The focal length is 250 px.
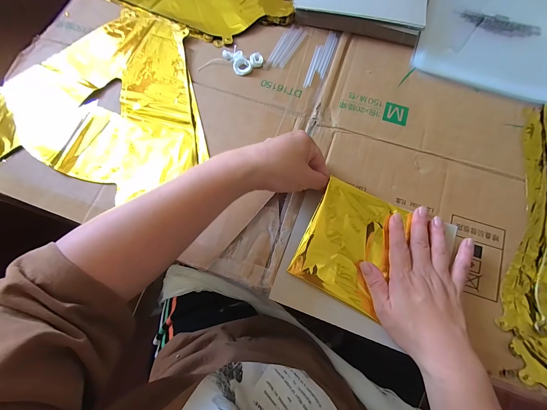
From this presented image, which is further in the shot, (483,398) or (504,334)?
(504,334)

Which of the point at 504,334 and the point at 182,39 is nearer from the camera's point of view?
the point at 504,334

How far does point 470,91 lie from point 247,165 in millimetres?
373

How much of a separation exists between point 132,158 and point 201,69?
177 mm

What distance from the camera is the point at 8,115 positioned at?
1.285 feet

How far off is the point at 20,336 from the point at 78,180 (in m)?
0.255

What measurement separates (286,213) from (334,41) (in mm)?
299

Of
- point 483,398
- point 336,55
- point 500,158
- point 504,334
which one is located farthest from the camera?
point 336,55

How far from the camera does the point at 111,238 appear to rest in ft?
0.666

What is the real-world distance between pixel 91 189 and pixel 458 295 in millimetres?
468

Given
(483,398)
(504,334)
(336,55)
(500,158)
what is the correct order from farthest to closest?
(336,55) > (500,158) > (504,334) > (483,398)

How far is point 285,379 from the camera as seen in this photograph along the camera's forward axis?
1.074 ft

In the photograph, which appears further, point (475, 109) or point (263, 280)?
point (475, 109)

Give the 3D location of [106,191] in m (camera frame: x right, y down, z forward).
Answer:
(-0.229, -0.018, 0.348)

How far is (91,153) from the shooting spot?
1.186 ft

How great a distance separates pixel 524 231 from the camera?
31.7 cm

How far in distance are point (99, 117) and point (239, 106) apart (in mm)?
207

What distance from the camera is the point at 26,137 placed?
372 millimetres

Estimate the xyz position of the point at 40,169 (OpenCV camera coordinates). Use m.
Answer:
(-0.325, -0.050, 0.356)

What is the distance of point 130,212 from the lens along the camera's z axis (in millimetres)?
211

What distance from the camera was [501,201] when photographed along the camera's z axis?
0.330 metres

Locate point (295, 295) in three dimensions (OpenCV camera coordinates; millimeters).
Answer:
(26, 106, 300)

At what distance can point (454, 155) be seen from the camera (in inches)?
13.73
